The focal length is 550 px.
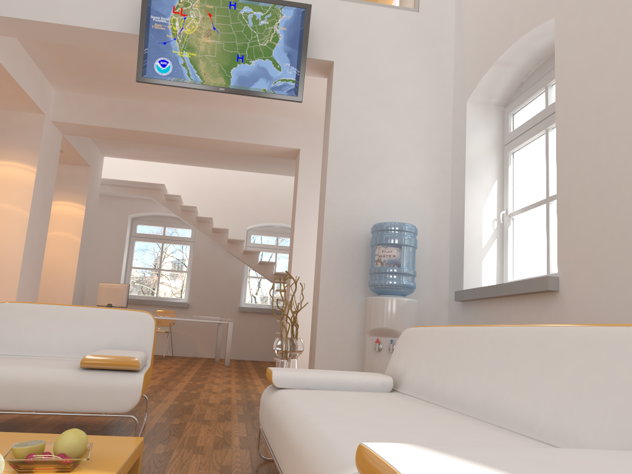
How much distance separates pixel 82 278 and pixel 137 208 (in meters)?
2.21

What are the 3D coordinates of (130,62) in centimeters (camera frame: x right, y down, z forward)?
(-204, -192, 603)

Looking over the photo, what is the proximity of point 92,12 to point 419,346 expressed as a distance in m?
4.02

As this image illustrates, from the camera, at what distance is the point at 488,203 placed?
14.9 feet

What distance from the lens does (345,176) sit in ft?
15.5

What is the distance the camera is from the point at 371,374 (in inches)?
95.1

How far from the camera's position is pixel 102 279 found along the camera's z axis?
10400 mm

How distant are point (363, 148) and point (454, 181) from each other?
0.85 m

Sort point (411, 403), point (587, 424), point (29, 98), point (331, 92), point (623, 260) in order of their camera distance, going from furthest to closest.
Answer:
point (29, 98) → point (331, 92) → point (623, 260) → point (411, 403) → point (587, 424)

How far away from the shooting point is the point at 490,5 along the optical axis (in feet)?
14.4

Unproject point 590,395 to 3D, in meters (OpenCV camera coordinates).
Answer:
(0.62, 0.36, 1.24)

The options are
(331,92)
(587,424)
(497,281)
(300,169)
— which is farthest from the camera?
(300,169)

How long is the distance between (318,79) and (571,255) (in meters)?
3.89

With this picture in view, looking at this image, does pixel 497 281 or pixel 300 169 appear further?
pixel 300 169

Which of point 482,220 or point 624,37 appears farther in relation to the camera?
point 482,220

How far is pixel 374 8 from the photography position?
16.5ft

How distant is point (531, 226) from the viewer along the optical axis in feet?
15.0

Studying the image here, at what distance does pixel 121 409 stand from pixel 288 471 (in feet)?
4.35

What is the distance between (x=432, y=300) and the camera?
4662mm

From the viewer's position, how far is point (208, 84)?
4599 mm

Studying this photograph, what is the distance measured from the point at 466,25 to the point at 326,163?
1.74m

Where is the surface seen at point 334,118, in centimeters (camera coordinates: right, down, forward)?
(17, -104, 480)
